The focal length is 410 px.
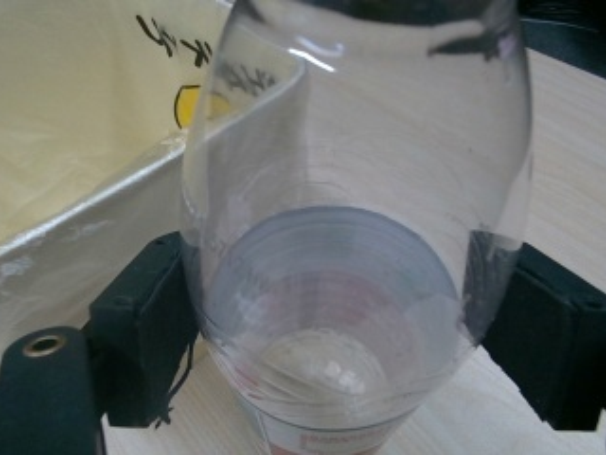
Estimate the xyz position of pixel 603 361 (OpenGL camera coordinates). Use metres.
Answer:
(0.051, -0.023, -0.070)

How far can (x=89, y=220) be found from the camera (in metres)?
0.110

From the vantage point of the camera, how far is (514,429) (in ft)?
0.683

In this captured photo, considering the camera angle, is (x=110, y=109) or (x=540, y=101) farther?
(x=540, y=101)

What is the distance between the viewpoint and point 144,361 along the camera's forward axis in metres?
0.068

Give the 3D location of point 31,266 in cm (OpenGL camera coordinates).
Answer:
(-7.0, -1.0, -10.4)

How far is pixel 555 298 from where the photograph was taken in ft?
0.236

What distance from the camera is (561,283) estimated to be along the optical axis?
7.5cm

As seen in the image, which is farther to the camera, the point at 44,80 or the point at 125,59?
the point at 125,59

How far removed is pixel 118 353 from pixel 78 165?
23.7cm

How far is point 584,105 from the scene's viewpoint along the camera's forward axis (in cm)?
37.2

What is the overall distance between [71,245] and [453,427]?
0.196m

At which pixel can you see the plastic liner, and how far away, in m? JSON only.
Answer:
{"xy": [19, 143], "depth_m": 0.231}

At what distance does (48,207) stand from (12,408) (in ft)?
0.827

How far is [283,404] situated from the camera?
79 mm

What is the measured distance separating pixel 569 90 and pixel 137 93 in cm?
37.8

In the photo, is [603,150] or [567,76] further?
[567,76]

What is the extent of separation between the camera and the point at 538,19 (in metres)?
1.759
